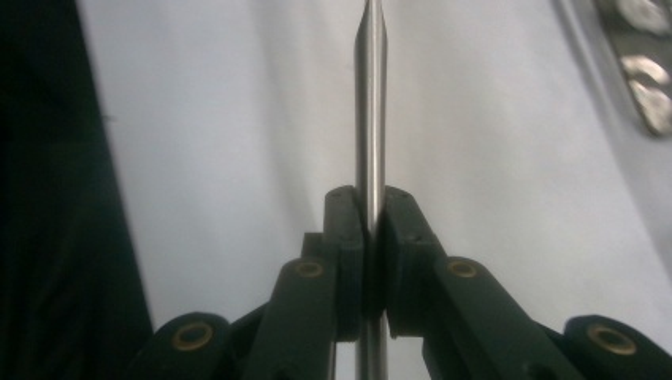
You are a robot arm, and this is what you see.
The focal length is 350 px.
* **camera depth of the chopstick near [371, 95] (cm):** 9
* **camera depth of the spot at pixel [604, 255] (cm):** 17
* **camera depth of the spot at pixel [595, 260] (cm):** 17
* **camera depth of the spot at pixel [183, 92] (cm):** 15
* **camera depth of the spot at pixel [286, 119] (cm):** 16
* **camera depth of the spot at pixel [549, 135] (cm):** 18
